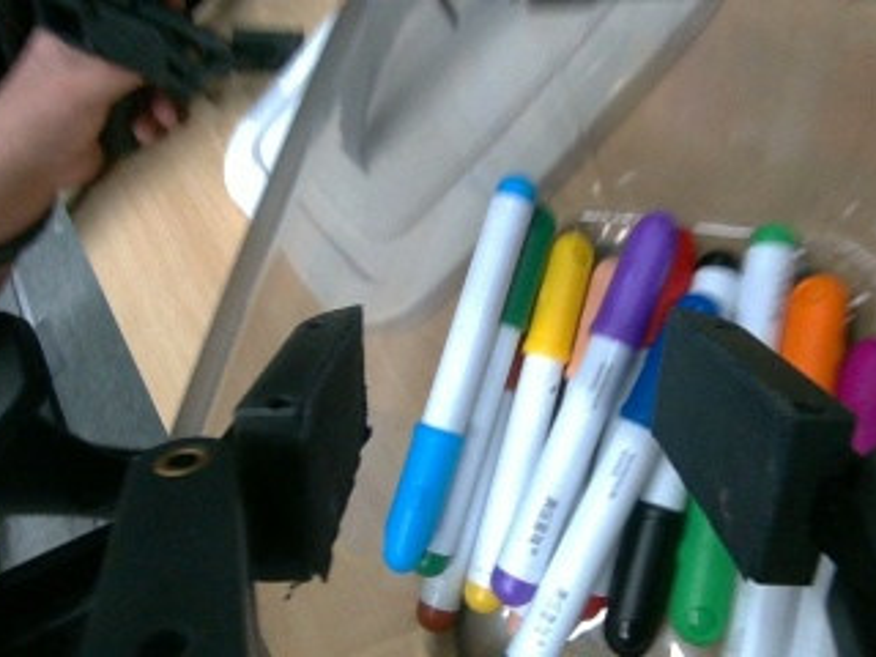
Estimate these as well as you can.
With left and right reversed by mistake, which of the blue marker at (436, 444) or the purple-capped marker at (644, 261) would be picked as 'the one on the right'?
the blue marker
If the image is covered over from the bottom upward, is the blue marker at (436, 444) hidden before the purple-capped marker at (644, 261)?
yes
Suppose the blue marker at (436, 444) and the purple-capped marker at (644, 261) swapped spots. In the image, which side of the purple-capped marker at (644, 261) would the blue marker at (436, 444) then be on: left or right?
right
